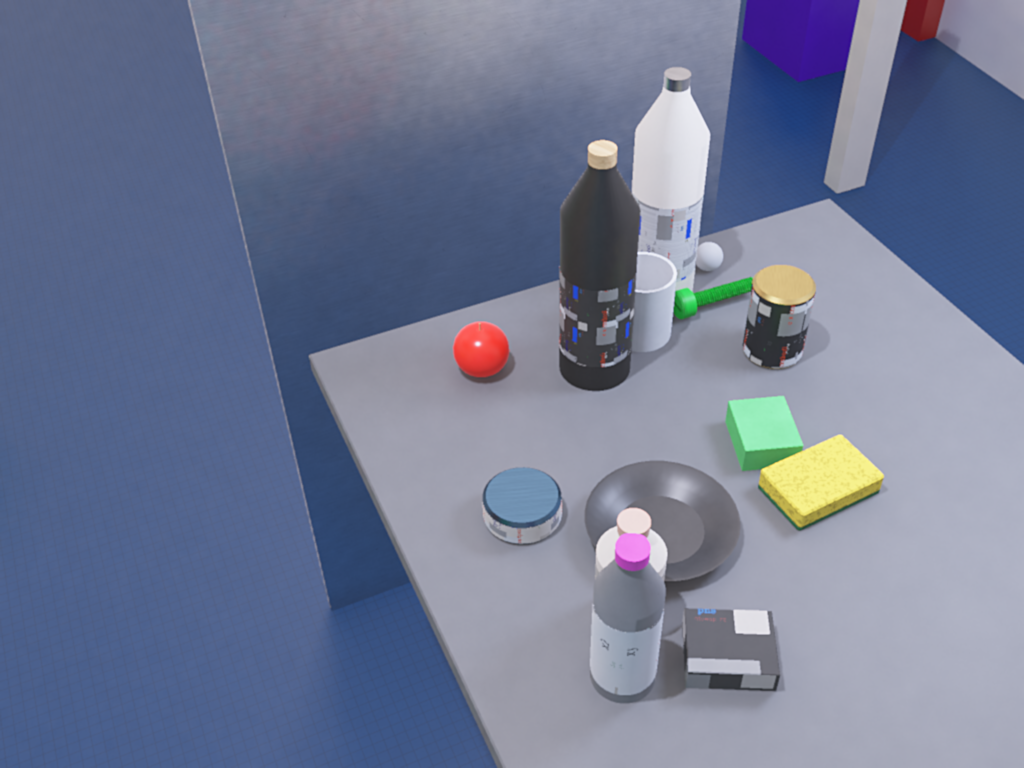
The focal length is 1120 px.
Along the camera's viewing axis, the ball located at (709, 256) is 4.9 feet out.
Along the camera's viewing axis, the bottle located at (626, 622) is 3.1 feet out.
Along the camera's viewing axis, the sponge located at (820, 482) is 3.9 feet out.
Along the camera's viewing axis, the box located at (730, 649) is 3.4 feet out.
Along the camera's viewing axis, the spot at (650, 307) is 4.4 feet out.
